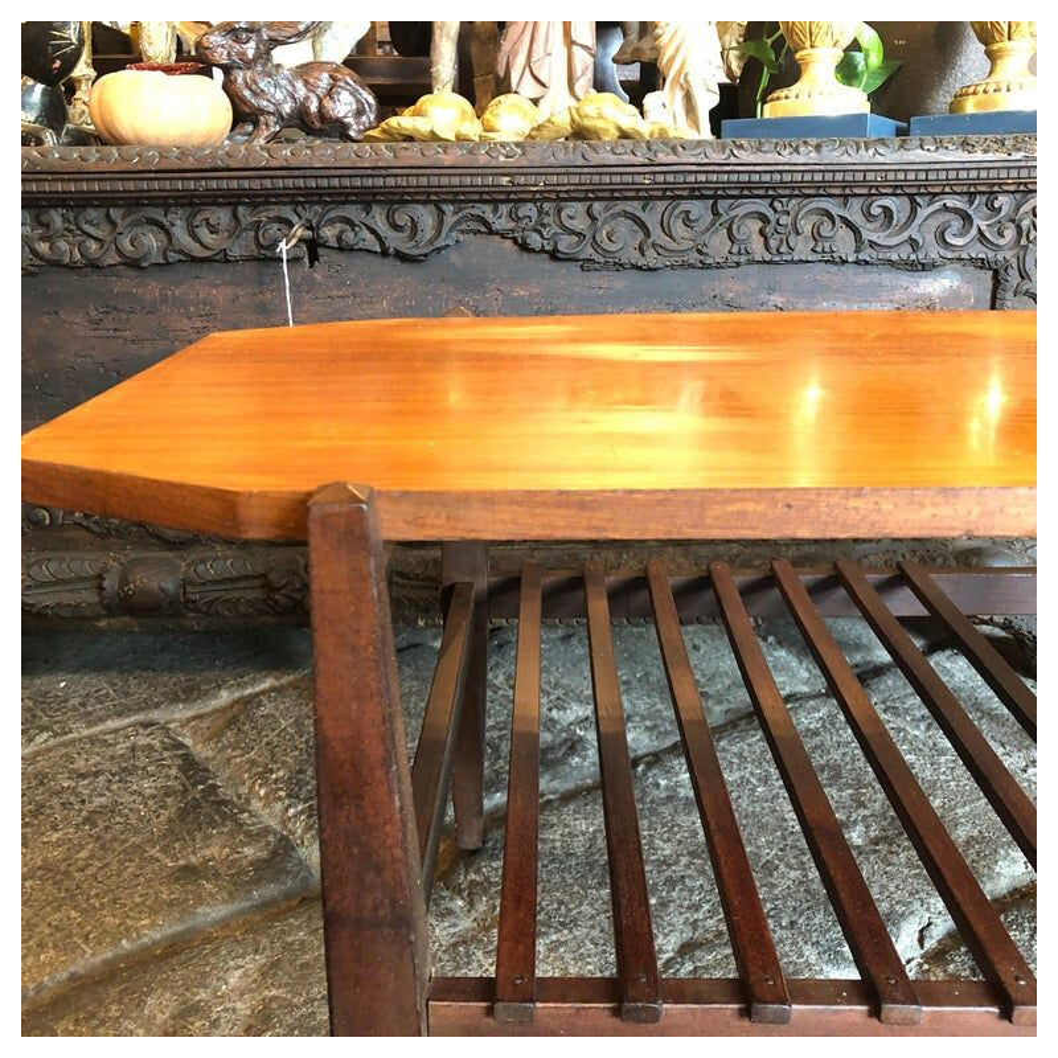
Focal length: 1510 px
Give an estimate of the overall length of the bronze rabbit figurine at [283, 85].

0.21m

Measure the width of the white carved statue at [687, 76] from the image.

0.07m

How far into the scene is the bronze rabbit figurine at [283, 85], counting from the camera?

1.57m

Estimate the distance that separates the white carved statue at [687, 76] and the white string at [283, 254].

0.49m

